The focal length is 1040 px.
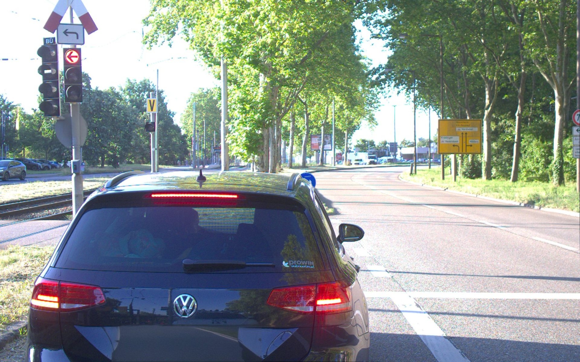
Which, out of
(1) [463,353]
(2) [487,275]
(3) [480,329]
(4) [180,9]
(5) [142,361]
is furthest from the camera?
(4) [180,9]

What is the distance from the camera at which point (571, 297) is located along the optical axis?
12.1m

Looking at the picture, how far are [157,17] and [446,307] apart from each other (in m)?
52.4

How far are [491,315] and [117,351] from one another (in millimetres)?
6413

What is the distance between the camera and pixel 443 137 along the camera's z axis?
67399 mm

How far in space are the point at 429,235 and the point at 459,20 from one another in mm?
52056

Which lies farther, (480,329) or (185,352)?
(480,329)

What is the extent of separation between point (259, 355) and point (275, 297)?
28 centimetres

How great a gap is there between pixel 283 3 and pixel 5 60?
46.3ft

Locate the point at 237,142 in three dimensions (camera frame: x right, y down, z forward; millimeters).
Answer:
(-1978, -1372, 40871)

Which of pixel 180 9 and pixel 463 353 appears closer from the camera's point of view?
pixel 463 353

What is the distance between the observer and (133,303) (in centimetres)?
479

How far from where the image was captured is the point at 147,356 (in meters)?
4.75

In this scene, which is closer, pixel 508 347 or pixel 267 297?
pixel 267 297

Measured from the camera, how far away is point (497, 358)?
26.9 ft

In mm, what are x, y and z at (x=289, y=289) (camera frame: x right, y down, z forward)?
(8, 518, 4809)

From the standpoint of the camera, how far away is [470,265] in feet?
52.0

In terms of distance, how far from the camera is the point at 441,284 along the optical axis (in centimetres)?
1318

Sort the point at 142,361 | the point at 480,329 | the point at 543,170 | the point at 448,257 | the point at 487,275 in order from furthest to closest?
the point at 543,170
the point at 448,257
the point at 487,275
the point at 480,329
the point at 142,361

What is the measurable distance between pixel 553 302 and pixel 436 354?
369 centimetres

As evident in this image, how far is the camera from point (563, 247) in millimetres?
19575

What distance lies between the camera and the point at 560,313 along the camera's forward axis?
421 inches

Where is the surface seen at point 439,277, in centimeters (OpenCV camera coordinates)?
(203, 134, 1392)
